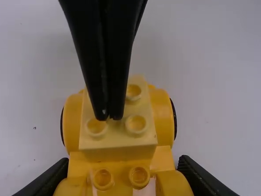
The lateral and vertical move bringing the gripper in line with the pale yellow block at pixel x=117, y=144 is 0 inches to the left and 1 inch up.
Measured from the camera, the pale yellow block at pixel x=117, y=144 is 3 inches away.
